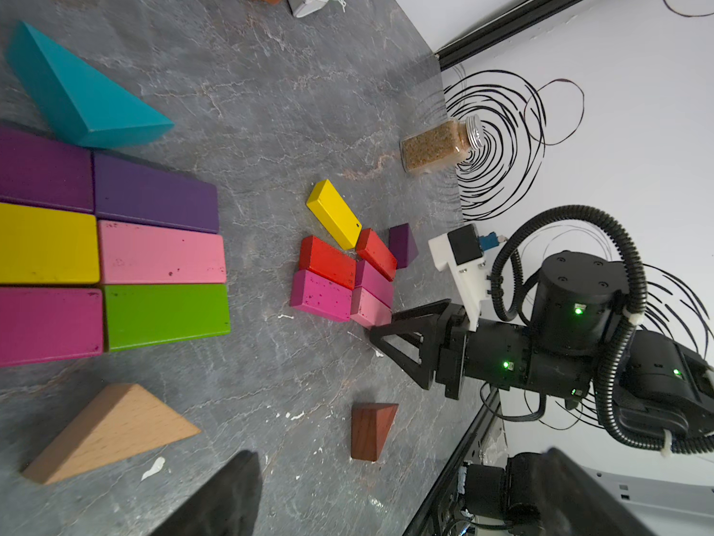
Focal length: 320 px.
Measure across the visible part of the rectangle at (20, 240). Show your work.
Physical span ≈ 3.0 cm
Edge pixels: (20, 205), (20, 284)
Apparent span = 284 - 205 = 79 px
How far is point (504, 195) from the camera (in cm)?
73.4
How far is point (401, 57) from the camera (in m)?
0.533
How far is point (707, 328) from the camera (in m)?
0.581
